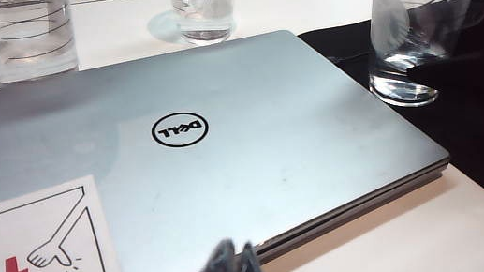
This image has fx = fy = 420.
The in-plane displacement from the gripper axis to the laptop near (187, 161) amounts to 5.4 cm left and 10.6 cm down.
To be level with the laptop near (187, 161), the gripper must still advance 16.4 cm.
